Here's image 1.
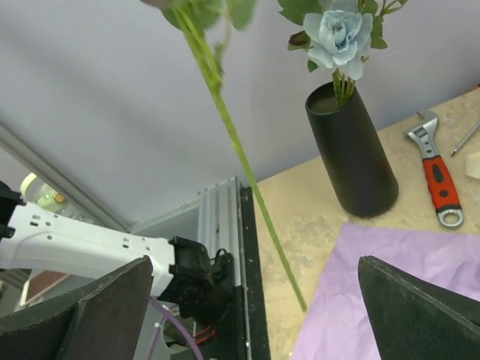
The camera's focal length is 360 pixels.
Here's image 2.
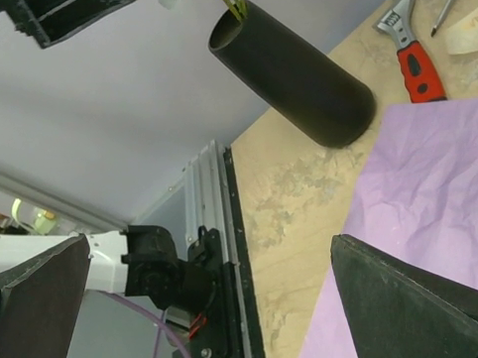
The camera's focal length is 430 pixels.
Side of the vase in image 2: right.
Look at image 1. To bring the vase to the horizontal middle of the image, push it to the left.
